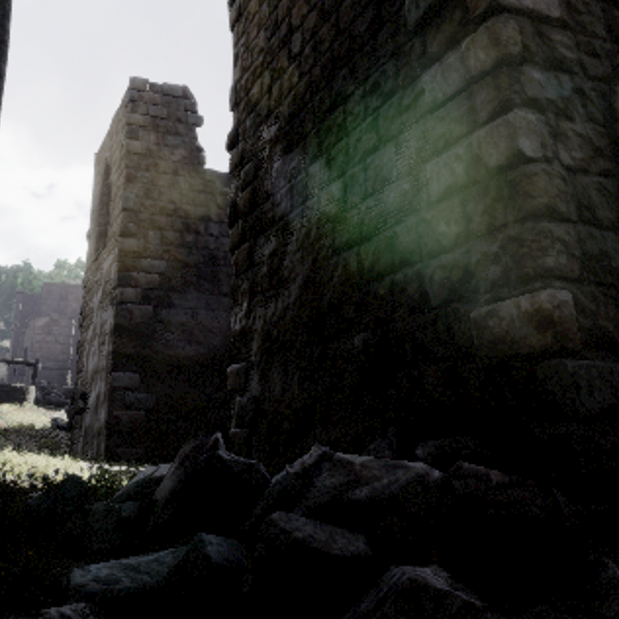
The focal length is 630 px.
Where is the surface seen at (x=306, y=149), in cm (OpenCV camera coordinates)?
(-4, -196, 748)

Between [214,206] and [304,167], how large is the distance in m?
10.3

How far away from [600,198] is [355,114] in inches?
107

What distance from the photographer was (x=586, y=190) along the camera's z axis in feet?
15.0

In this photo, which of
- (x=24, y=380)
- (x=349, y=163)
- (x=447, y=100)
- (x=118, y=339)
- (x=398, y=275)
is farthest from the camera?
(x=24, y=380)

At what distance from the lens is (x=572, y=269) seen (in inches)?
171

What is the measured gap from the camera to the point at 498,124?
14.8ft

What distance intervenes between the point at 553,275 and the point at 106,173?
17.7m

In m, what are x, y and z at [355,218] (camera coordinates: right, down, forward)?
(0.46, -0.94, 6.36)

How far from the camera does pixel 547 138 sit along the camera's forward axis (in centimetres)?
451

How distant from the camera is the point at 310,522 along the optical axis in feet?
9.34

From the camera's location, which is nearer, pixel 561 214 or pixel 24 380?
pixel 561 214

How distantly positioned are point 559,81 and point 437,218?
54.2 inches

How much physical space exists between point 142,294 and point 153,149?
13.6 feet

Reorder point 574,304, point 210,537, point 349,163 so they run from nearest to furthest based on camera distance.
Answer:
point 210,537
point 574,304
point 349,163

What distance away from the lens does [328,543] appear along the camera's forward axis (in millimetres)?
2776

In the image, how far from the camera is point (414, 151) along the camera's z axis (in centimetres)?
549

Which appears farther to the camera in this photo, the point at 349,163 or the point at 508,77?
the point at 349,163

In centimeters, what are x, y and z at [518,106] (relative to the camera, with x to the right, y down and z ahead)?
(149, -147, 448)

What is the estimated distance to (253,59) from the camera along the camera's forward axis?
9.36 m

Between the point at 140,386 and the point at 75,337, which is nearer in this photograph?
the point at 140,386

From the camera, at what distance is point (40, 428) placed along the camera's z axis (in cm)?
2331

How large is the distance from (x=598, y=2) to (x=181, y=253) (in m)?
13.0
